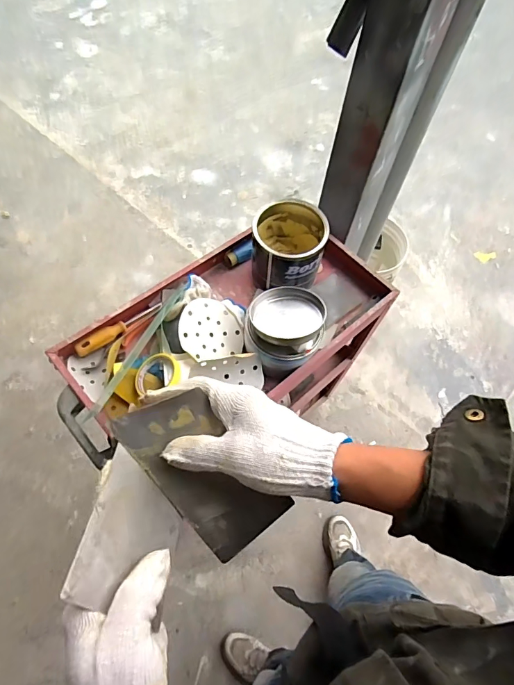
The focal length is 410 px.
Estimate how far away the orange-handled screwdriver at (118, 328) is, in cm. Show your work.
Opposite edges: (74, 351), (160, 308)
Real size across the view ≈ 19.6 cm
Apparent size = √((160 − 74)² + (351 − 308)²) = 96 px
Distance from the camera = focal length × real size ÷ apparent size = 410 × 19.6 ÷ 96 = 83.7 cm
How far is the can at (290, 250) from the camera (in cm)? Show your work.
Opposite edges: (290, 199), (290, 286)
Real size across the view ≈ 18.9 cm
Apparent size = 286 − 199 = 87 px
Distance from the camera = focal length × real size ÷ apparent size = 410 × 18.9 ÷ 87 = 89.1 cm
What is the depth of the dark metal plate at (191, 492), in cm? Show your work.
Opposite edges: (149, 404), (260, 534)
Real size across the view ≈ 13.5 cm
Apparent size = √((260 − 149)² + (534 − 404)²) = 171 px
Distance from the camera = focal length × real size ÷ apparent size = 410 × 13.5 ÷ 171 = 32.4 cm
